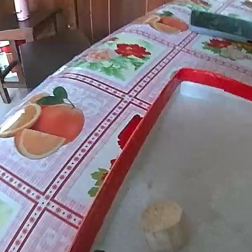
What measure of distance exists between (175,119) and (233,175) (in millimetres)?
71

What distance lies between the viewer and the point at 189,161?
0.19 metres

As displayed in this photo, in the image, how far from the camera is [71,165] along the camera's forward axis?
0.19 m

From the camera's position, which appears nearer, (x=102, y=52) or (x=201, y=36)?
(x=102, y=52)

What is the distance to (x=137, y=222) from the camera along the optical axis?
0.528ft

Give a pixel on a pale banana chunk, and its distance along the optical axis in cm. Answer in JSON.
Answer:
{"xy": [162, 226], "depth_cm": 13.6}

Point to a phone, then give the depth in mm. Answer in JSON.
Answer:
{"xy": [240, 31], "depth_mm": 356}

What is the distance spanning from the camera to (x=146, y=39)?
330mm

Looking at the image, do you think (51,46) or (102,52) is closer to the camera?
(102,52)

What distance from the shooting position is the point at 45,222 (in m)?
0.16

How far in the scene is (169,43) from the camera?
1.086ft

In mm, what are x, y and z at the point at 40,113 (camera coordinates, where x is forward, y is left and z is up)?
(232, 78, 14)

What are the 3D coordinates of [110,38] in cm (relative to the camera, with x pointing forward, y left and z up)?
(33.6, 2.4, 11.5)

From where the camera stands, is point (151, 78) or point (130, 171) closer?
point (130, 171)

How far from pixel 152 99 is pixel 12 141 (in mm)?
131

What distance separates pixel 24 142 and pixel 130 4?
1.30 m

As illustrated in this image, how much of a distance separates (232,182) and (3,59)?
1710mm

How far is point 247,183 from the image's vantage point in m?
0.18

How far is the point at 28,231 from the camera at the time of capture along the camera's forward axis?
0.16 meters
